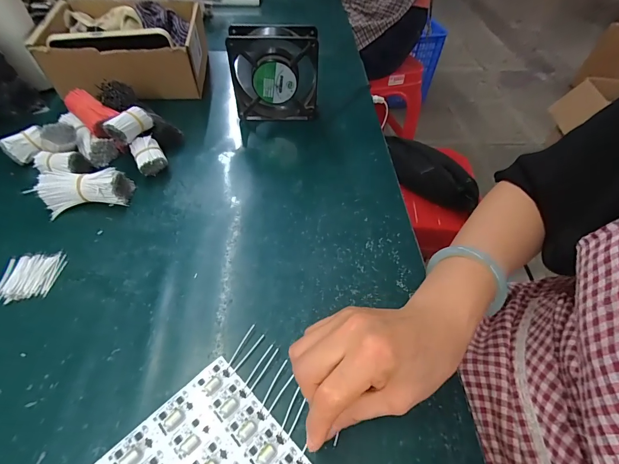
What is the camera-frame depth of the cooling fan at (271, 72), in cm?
47.4
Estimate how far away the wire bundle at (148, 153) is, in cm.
42.5
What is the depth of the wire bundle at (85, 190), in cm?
38.5
